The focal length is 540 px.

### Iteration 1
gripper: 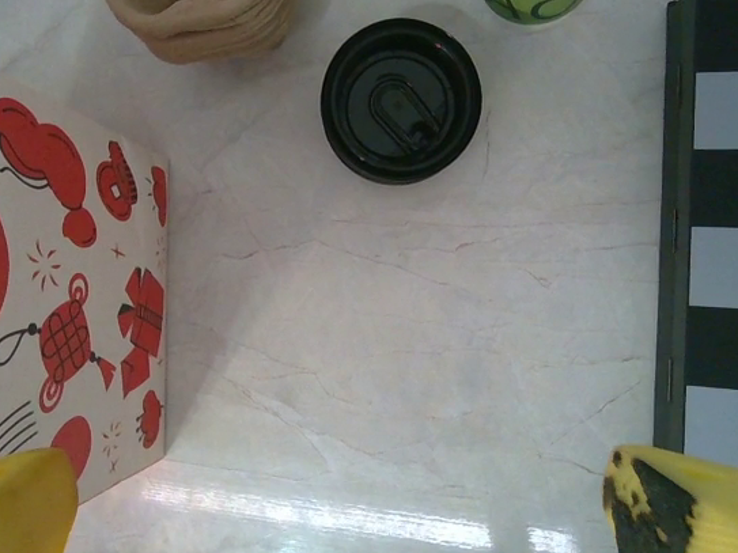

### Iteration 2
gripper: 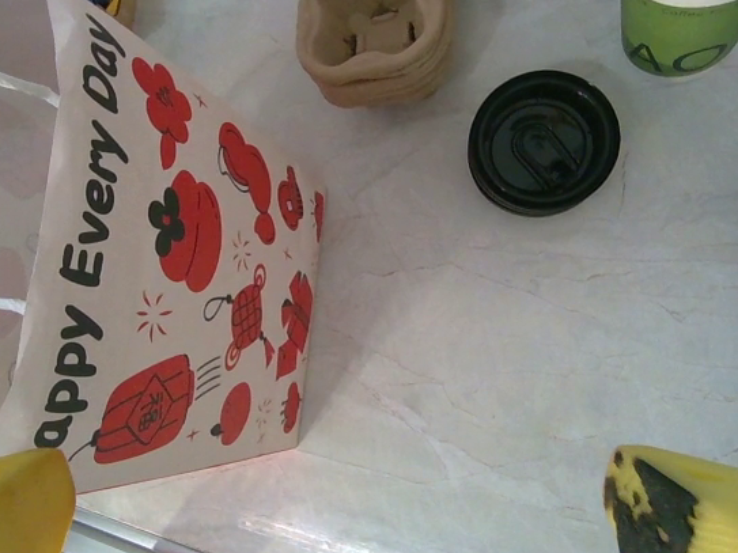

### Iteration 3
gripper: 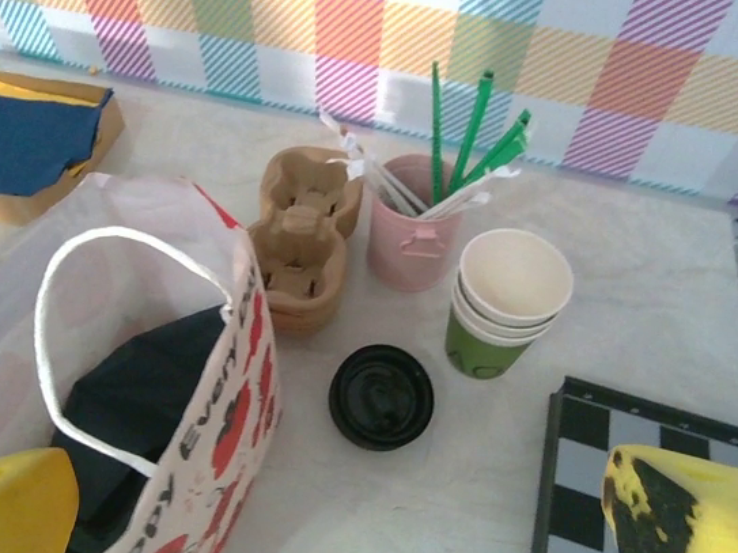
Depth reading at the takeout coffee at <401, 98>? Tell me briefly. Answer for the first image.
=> The takeout coffee at <401, 98> appears at a camera distance of 0.317m.
